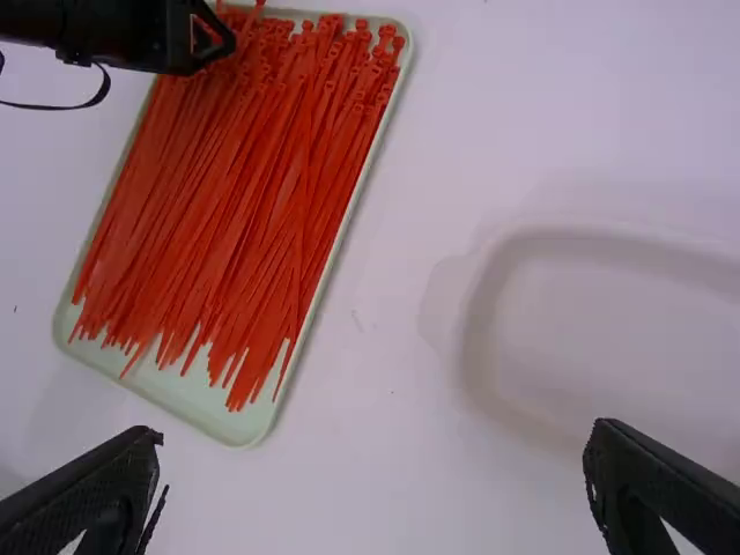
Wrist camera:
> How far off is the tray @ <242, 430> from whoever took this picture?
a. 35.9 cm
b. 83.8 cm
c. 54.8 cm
a
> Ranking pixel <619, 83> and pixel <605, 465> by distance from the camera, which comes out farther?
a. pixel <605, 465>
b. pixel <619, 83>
b
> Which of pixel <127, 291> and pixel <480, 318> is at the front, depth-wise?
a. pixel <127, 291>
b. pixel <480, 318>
b
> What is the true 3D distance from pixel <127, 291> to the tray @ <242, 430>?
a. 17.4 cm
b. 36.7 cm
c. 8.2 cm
a
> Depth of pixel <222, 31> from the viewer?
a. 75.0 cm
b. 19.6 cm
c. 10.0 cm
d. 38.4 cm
d
